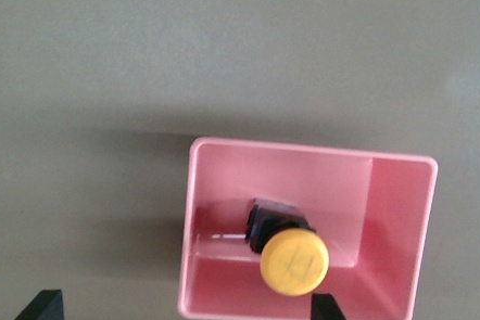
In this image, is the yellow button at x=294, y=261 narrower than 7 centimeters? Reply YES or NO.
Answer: YES.
